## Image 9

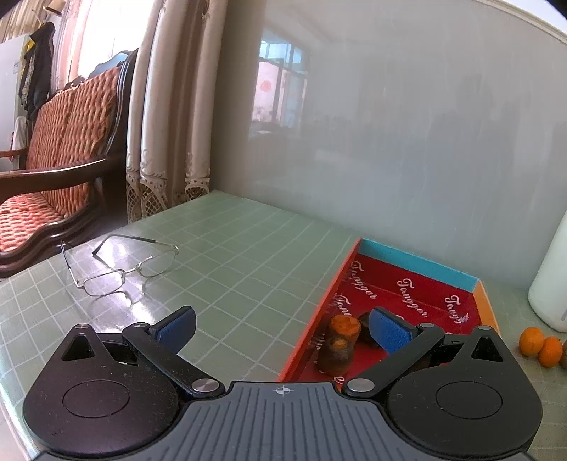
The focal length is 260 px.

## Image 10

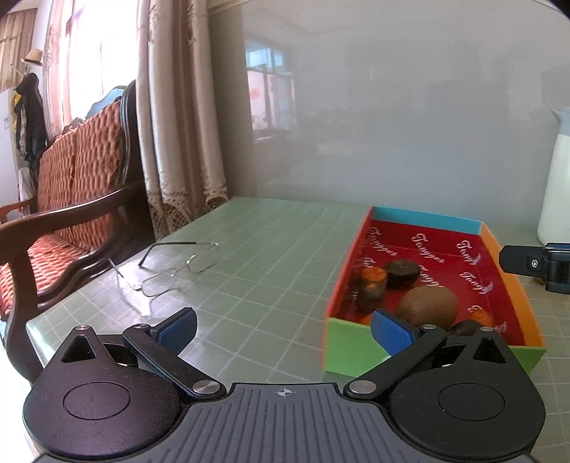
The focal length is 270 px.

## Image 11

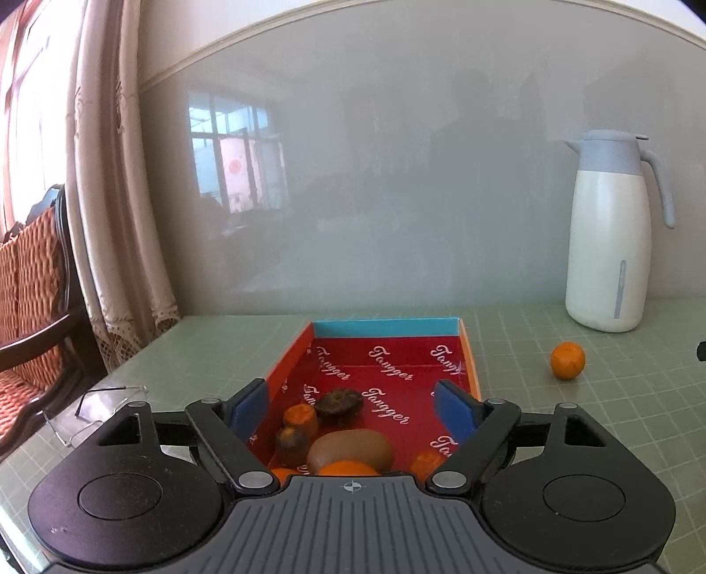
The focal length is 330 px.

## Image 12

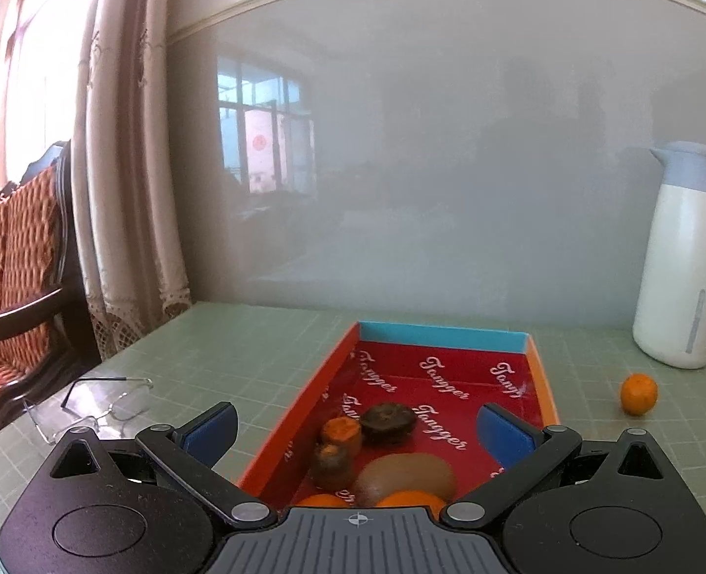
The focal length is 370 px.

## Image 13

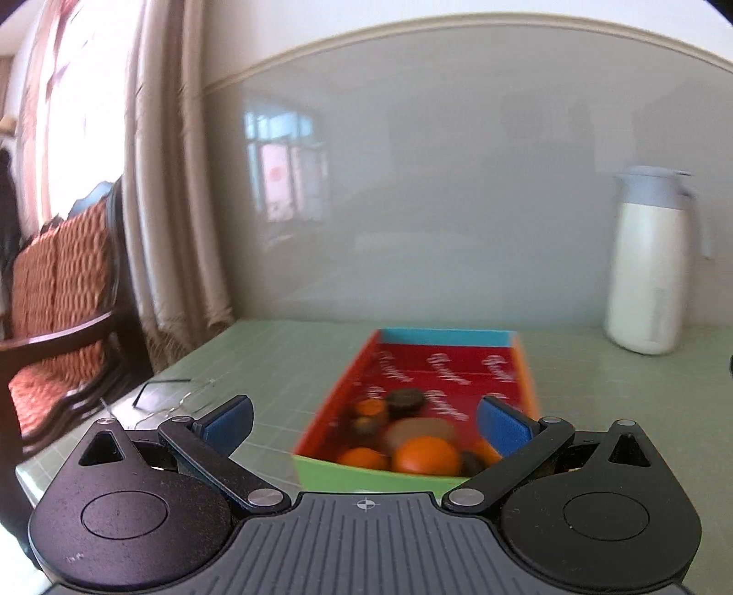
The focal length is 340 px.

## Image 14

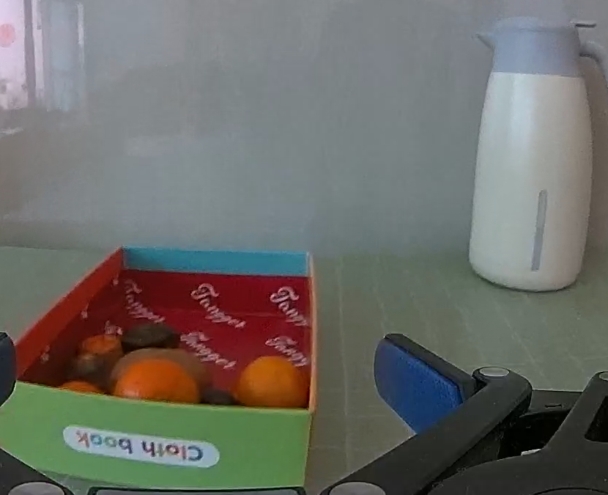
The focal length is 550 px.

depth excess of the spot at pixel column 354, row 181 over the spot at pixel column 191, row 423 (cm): 39.8
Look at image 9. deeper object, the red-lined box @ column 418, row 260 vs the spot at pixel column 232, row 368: red-lined box @ column 418, row 260
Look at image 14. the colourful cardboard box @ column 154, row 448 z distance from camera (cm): 24.5
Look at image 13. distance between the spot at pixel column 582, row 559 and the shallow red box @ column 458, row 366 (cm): 38.1
